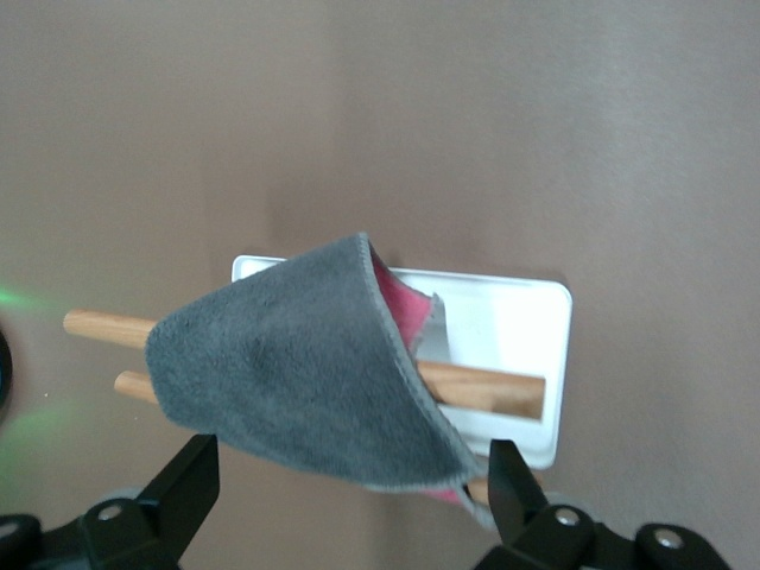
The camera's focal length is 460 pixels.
State whether the white tray seen at (502, 323) appears left or right of the gripper. Right.
how far forward along the gripper's axis is the white tray seen at (502, 323) relative to the finger tips
No need to be exact. Approx. 11 cm.
What's the image-vertical offset of the white tray seen at (502, 323) from the gripper's line in the wrist camera? No need to be exact. Around 3 cm up, I think.
